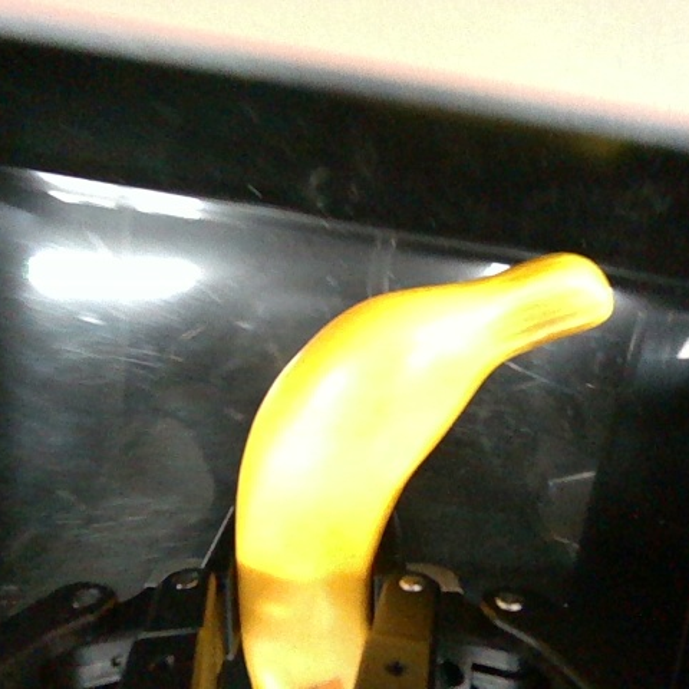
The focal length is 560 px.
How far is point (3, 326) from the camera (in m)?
0.192
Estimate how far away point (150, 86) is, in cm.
12.7
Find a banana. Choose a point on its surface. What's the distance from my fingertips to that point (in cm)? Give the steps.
Where the fingertips would meet: pixel (312, 561), depth ≈ 16.4 cm
Banana: pixel (358, 409), depth ≈ 11.3 cm
Forward = object depth − fingertip depth = 11.3 − 16.4 = -5.1 cm
Right of the fingertips ≈ 1.2 cm
Down from the fingertips ≈ -5.0 cm
Total distance = √(forward² + right² + down²) = √((-5.1)² + 1.2² + (-5.0)²) = 7.2 cm
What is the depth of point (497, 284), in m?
0.123
